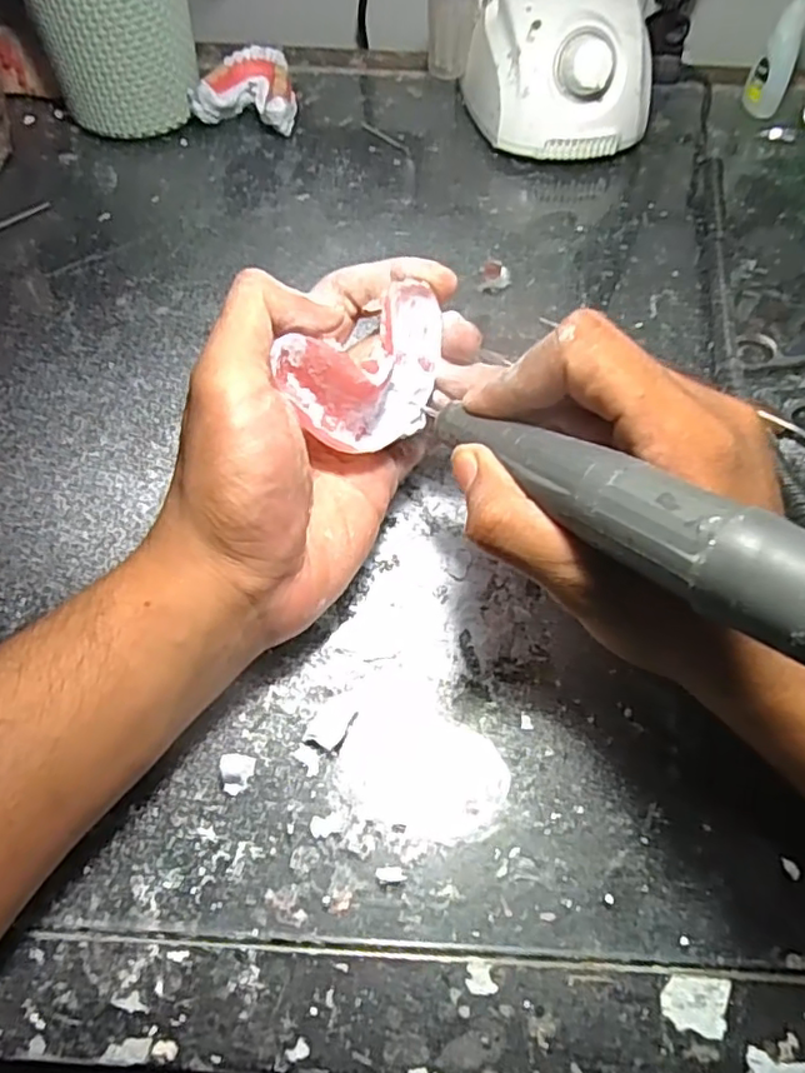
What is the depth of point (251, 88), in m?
0.46
